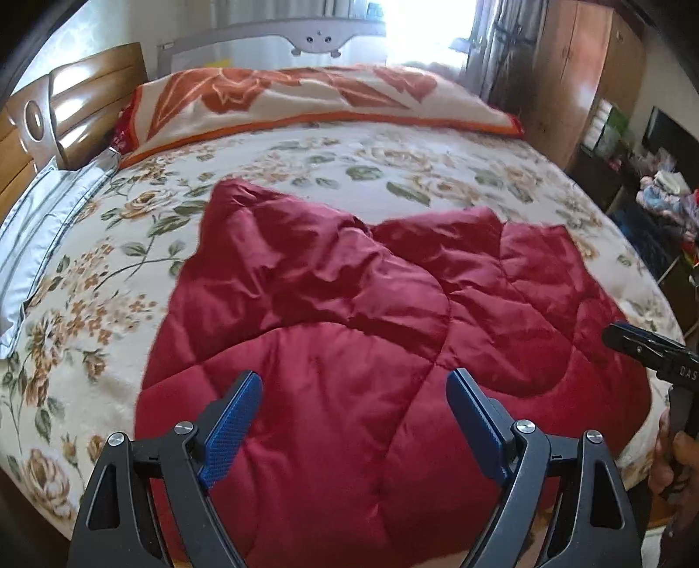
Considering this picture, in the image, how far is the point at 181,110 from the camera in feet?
2.144

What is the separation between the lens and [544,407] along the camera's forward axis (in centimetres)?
14.2

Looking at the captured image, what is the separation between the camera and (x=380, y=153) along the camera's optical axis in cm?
64.8

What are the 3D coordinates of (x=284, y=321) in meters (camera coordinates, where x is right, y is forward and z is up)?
(-0.047, 0.188, -0.017)

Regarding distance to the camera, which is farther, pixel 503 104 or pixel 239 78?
pixel 503 104

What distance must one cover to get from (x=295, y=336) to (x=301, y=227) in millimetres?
102

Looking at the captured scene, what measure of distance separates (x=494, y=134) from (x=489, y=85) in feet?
3.506

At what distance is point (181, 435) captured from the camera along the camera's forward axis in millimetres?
62

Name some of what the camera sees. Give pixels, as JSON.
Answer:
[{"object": "bed", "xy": [109, 271]}]

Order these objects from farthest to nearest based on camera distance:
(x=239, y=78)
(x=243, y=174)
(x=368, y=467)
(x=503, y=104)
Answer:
(x=503, y=104)
(x=239, y=78)
(x=243, y=174)
(x=368, y=467)

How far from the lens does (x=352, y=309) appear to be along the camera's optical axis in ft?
0.649

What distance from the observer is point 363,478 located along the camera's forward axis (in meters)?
0.123

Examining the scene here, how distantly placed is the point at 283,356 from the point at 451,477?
12.2cm

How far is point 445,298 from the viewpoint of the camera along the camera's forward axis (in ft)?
0.677

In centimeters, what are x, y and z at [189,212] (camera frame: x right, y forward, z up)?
(-30.2, 43.4, 15.6)

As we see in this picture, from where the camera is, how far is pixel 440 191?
0.559m
